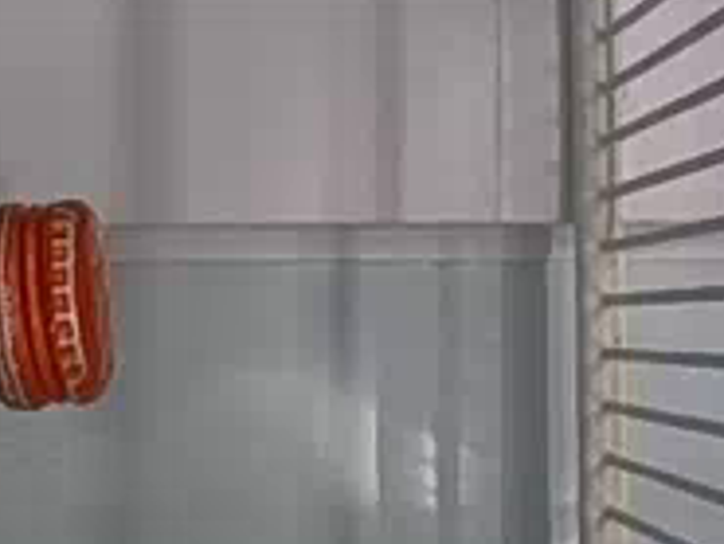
For this image, determine the depth of the surface at <475, 408>.
A: 30.9 cm
B: 48.8 cm
A
Check whether the distance from the camera to the surface at <311, 213> is below 10 cm.
A: No
B: Yes
A
How far into the scene is the surface at <244, 322>, counting from the camera?
A: 195.2 cm
B: 29.7 cm
C: 104.2 cm
D: 55.6 cm
B
